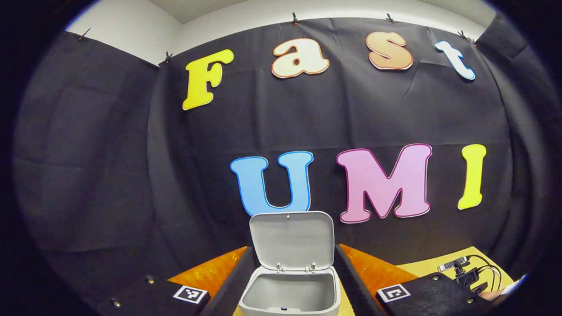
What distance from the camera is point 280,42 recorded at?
720 mm

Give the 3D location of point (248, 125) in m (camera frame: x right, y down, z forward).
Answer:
(-0.132, -0.150, 0.738)

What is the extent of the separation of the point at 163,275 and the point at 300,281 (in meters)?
0.757

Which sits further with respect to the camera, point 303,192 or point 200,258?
point 200,258

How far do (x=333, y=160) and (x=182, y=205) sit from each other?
74.4cm

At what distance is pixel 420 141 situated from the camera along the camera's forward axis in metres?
0.529

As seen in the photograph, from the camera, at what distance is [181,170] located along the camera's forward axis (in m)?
0.821

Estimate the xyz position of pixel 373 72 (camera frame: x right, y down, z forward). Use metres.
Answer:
(0.350, -0.379, 0.590)

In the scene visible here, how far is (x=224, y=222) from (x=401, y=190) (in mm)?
777

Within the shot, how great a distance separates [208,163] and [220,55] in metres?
0.613

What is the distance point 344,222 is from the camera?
644 millimetres

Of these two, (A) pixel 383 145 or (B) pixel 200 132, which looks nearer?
(A) pixel 383 145

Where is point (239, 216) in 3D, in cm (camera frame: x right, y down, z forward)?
(-18.8, 29.6, 77.9)

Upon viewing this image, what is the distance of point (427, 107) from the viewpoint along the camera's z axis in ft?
1.683

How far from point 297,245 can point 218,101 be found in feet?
2.357

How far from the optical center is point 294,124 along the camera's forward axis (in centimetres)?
69.4

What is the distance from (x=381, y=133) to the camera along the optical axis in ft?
1.926

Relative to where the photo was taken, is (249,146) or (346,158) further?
(249,146)

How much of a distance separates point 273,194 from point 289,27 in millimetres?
903

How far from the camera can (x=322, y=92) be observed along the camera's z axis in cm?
66.5

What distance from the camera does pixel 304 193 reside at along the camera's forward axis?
681 mm
